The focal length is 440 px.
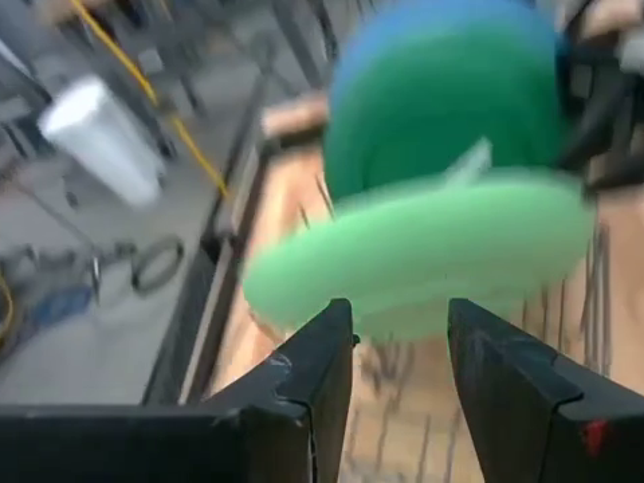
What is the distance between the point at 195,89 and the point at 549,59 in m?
3.76

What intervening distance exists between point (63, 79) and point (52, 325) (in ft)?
6.07

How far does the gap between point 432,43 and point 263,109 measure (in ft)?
8.58

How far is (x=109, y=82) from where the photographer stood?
2.65 m

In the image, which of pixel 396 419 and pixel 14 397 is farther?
pixel 14 397

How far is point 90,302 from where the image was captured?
2267 mm

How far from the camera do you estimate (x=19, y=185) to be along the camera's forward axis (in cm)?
385.7

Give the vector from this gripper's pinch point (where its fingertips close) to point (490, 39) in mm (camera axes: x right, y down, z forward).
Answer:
(106, -172, 207)

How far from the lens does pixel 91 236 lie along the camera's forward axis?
2.73m

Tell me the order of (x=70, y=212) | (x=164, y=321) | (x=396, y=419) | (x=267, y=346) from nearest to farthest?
(x=396, y=419) < (x=267, y=346) < (x=164, y=321) < (x=70, y=212)

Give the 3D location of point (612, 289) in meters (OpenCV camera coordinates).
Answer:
(0.290, 0.048, 0.405)

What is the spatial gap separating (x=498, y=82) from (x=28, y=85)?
338.0 centimetres

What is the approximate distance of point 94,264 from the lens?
8.105ft

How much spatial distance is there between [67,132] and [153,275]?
914 mm

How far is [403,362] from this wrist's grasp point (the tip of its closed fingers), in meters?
0.37

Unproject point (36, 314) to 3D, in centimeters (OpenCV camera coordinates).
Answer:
(-147.6, 38.2, 239.7)

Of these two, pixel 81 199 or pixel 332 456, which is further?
pixel 81 199

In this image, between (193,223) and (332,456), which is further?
(193,223)

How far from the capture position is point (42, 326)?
7.537 feet

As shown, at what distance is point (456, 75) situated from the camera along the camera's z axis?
1.065 feet

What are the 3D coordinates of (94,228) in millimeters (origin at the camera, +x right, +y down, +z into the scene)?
(-1378, -77, 2787)

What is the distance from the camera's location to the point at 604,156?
259 millimetres

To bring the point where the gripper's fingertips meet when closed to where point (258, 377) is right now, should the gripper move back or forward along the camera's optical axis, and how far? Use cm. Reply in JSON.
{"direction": "back", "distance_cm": 4.1}

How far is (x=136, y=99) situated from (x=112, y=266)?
1095 millimetres

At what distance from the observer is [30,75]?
117.77 inches

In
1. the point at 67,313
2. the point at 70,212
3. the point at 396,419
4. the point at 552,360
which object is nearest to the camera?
the point at 552,360

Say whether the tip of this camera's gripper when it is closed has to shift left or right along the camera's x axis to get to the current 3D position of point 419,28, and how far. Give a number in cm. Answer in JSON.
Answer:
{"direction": "right", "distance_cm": 5.4}
